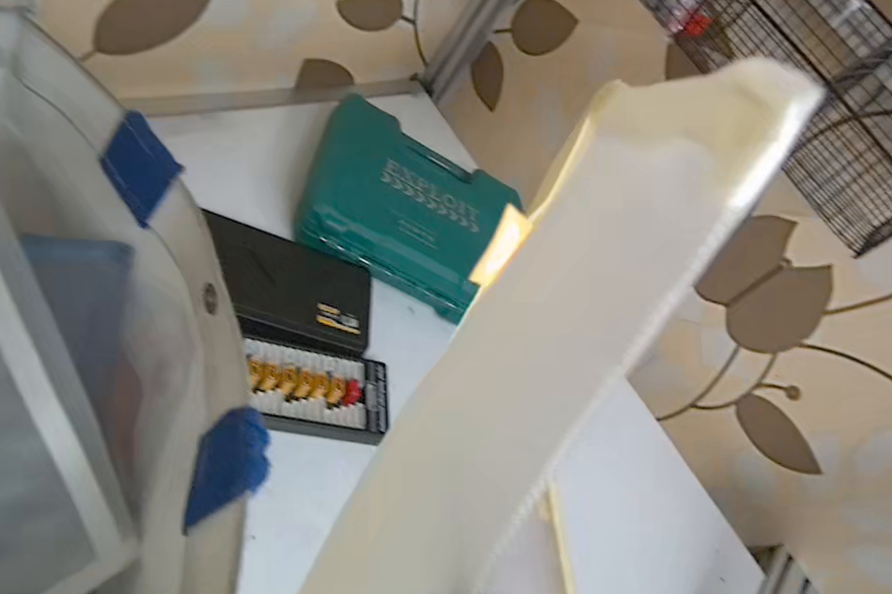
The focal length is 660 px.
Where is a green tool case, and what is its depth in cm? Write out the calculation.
Pixel: (395, 211)
Endpoints: (314, 161), (482, 252)
Apparent span = sqrt((482 - 314)^2 + (252 - 161)^2) = 191 px
True span: about 18.7 cm
Depth = focal length * true span / apparent span = 660 * 18.7 / 191 = 64.6 cm
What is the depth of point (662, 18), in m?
0.596
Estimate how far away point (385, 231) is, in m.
0.621
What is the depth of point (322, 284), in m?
0.580
